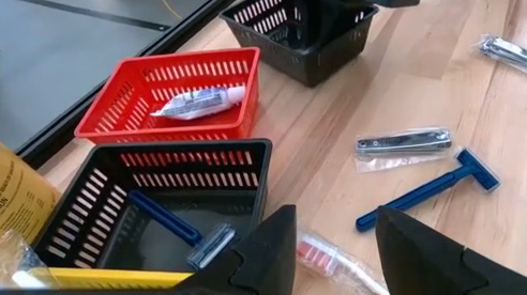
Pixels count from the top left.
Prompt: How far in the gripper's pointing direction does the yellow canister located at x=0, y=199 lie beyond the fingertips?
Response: around 11.4 centimetres

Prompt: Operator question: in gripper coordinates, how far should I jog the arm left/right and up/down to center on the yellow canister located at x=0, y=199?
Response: 21.9 centimetres to the left, then 4.7 centimetres down

